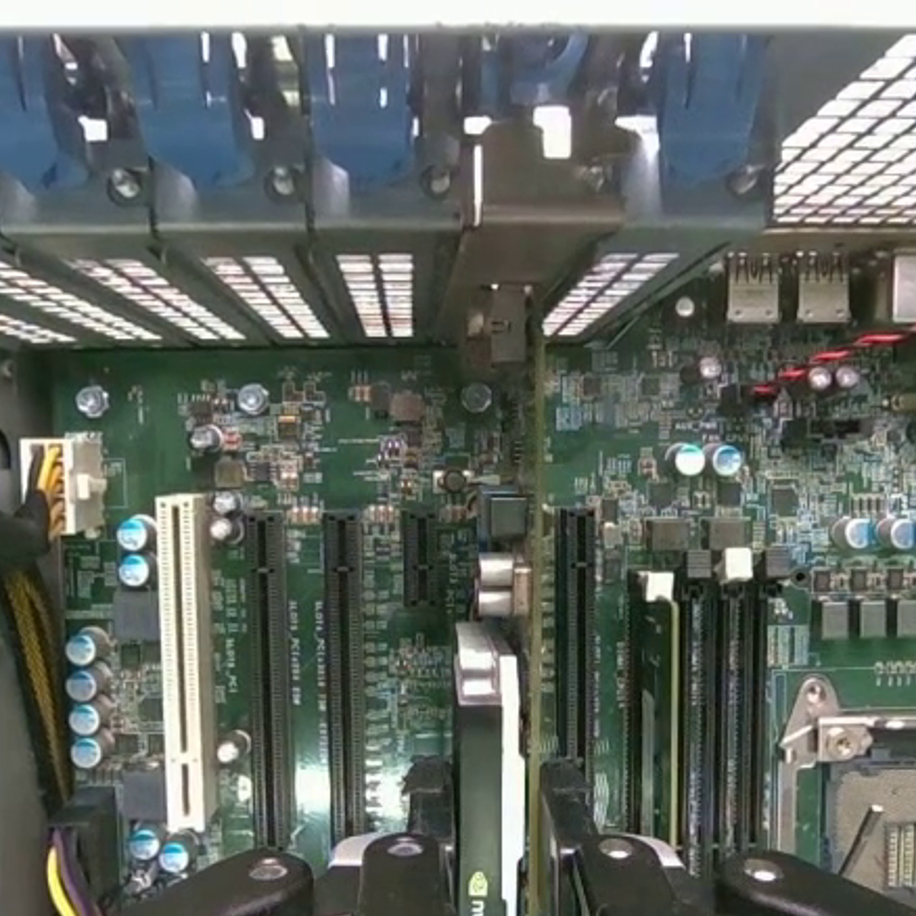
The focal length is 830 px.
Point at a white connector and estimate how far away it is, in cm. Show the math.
Position in the image: (182, 513)
Endpoints: (181, 494), (192, 828)
Size in pixels = √((192 − 181)² + (828 − 494)²) = 334 px
Real size ≈ 8.5 cm
Distance from the camera = focal length × real size / size in pixels = 830 × 8.5 / 334 = 21.1 cm
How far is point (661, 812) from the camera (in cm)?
22.1
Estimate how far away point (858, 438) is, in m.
0.22
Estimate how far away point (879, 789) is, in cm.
22.7
